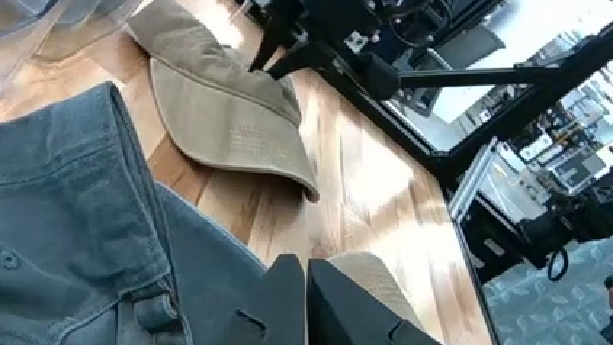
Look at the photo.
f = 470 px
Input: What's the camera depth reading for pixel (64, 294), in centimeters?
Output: 17.9 cm.
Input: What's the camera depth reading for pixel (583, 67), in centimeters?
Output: 70.8 cm.
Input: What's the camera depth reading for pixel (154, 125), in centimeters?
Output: 32.8 cm.
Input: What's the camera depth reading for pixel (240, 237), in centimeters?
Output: 31.4 cm.
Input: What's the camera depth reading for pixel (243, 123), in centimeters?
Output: 40.0 cm.
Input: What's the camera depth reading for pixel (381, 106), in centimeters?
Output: 77.2 cm.
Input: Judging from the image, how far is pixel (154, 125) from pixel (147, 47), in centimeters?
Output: 9.8 cm.
